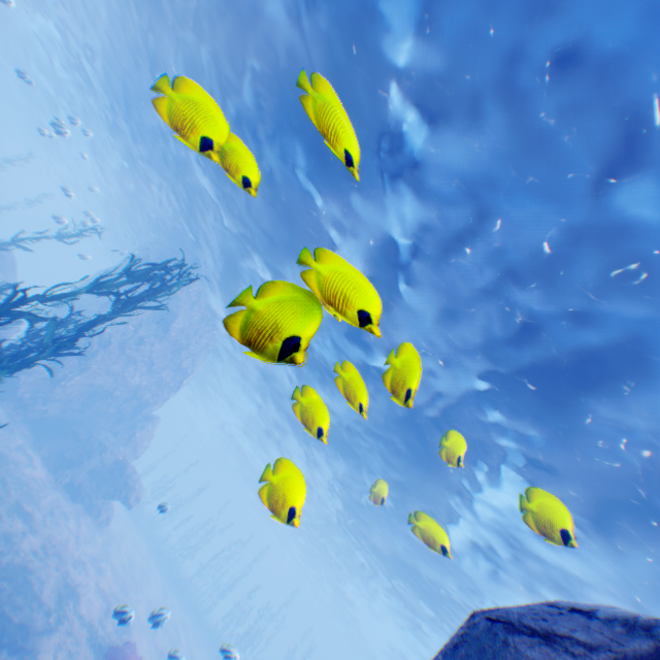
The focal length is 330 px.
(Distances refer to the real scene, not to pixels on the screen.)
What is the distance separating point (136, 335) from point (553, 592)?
82.6 feet

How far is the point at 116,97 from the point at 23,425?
19979 mm

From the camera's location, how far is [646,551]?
915 cm

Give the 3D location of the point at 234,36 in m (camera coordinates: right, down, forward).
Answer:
(-3.22, -9.90, 11.13)

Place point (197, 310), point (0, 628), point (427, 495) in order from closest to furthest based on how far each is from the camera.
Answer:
point (0, 628), point (427, 495), point (197, 310)

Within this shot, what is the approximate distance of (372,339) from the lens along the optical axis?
13391 mm

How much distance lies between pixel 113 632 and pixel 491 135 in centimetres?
2103

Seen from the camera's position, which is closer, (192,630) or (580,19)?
(580,19)

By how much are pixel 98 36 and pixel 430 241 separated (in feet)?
73.8

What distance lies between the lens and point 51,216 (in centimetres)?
7681

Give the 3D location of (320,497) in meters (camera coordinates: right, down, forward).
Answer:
(-0.85, 14.53, 28.61)

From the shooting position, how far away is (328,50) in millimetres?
8961

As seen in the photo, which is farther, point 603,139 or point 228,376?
point 228,376

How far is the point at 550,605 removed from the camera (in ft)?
8.54

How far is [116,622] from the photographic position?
1382 cm

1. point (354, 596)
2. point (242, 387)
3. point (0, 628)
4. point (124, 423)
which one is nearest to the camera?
point (0, 628)

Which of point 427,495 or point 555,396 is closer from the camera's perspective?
point 555,396

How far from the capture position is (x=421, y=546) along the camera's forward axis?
19.0 metres

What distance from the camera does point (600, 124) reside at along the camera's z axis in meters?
5.93

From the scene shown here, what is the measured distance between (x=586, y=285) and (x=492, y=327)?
250 centimetres

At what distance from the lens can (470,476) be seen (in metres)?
13.0

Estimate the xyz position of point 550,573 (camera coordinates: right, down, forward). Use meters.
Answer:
(8.23, 9.12, 12.34)

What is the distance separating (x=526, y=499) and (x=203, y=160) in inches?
722
